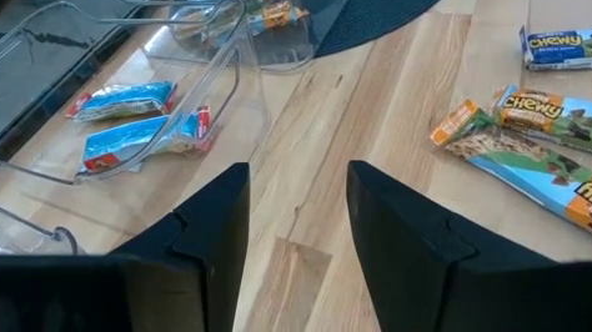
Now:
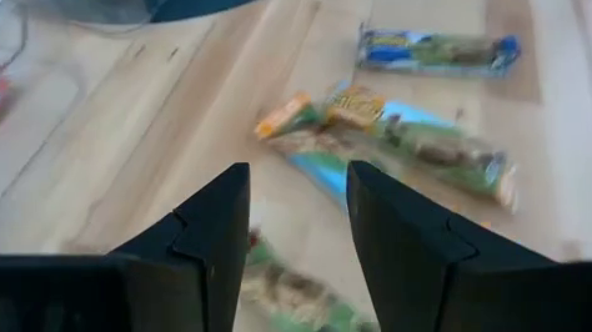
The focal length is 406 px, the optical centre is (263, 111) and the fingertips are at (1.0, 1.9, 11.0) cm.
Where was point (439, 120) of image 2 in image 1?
out of view
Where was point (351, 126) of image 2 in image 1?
[529, 126]
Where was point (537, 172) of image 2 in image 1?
out of view
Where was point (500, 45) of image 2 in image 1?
out of view
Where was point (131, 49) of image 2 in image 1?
[302, 81]
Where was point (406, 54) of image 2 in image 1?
[579, 51]
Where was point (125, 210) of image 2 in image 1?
[323, 211]
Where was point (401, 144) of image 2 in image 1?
out of view
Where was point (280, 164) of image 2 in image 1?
[461, 166]
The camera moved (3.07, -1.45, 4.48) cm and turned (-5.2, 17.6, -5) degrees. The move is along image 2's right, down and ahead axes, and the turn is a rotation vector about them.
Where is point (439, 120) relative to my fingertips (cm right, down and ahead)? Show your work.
In image 1: out of view, so can't triangulate
Depth by eye ≈ 26.0 cm
Right of the camera = (x - centre x) × depth / focal length = (439 - 263) × 26.0 / 406 = 11.3 cm
Down from the camera = (y - centre y) × depth / focal length = (120 - 111) × 26.0 / 406 = 0.6 cm
Offset = (right, down, depth) - fingertips = (11.3, 0.6, 26.0) - (1.0, 1.9, 11.0) = (10.3, -1.3, 15.0) cm
If I closed now, would that point be between the fingertips? no
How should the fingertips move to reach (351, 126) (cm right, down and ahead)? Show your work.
In image 1: (529, 126)
Lens distortion: small, but the point shifts too little to triangulate reliably
Depth by eye ≈ 26.1 cm
Right of the camera = (x - centre x) × depth / focal length = (351 - 263) × 26.1 / 406 = 5.7 cm
Down from the camera = (y - centre y) × depth / focal length = (126 - 111) × 26.1 / 406 = 1.0 cm
Offset = (right, down, depth) - fingertips = (5.7, 1.0, 26.1) - (1.0, 1.9, 11.0) = (4.7, -0.9, 15.1) cm
If I closed now, would that point be between the fingertips? no
